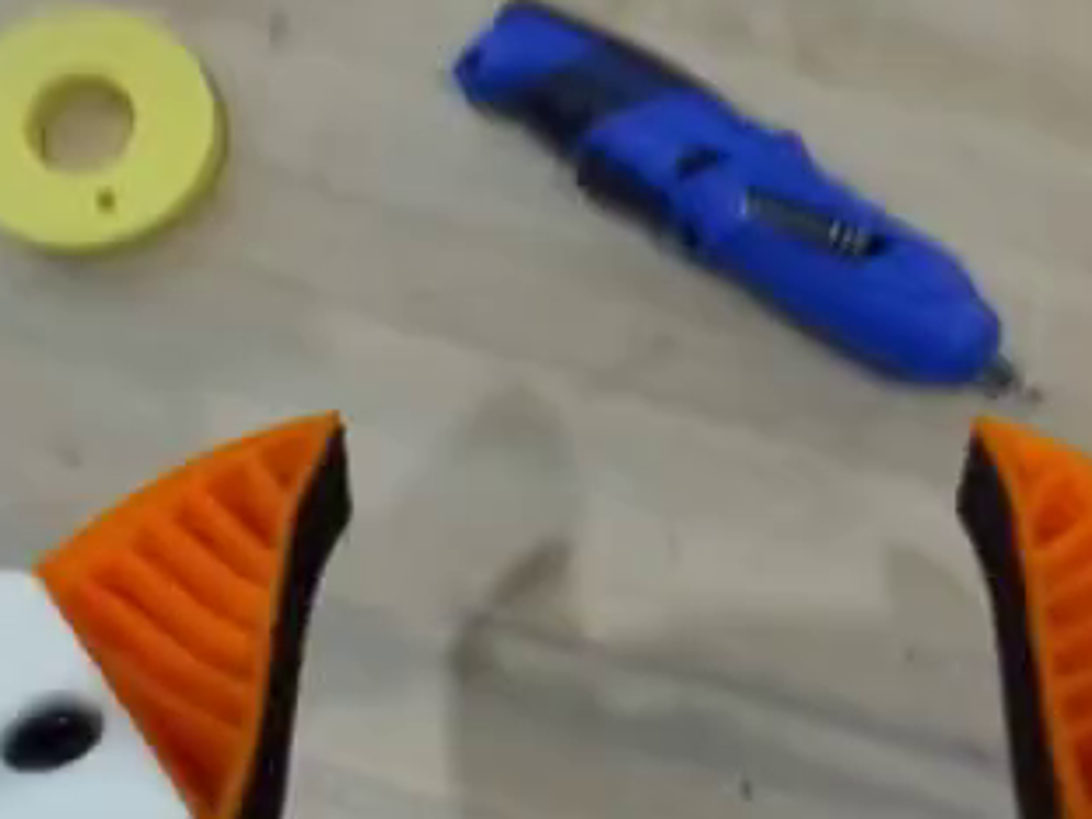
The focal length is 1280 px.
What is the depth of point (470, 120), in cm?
46.4
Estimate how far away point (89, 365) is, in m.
0.44
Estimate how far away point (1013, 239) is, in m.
0.47
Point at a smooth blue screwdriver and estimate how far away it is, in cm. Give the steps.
Pixel: (733, 194)
Endpoints: (704, 268), (788, 135)
Apparent size = sqrt((788 - 704)**2 + (268 - 135)**2) = 157 px
Physical size ~ 5.3 cm
Distance from the camera = focal length * physical size / apparent size = 1280 * 5.3 / 157 = 43.2 cm
